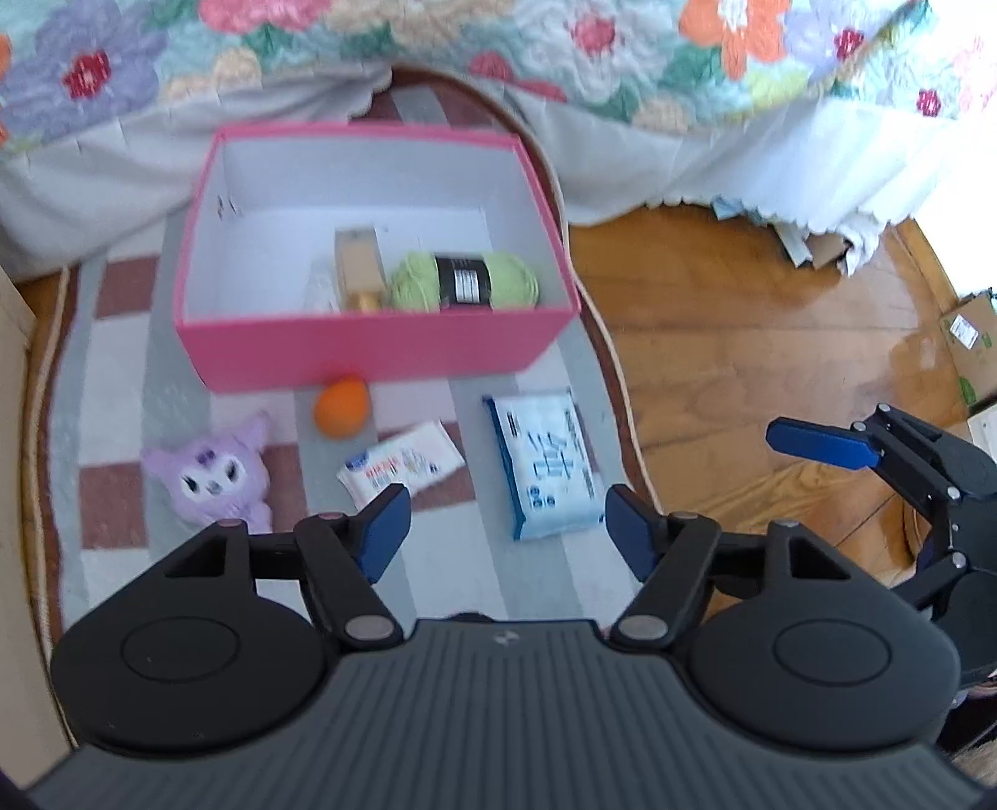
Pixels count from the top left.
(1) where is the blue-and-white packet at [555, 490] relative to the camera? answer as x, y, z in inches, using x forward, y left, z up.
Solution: (14.8, -1.7, -3.4)
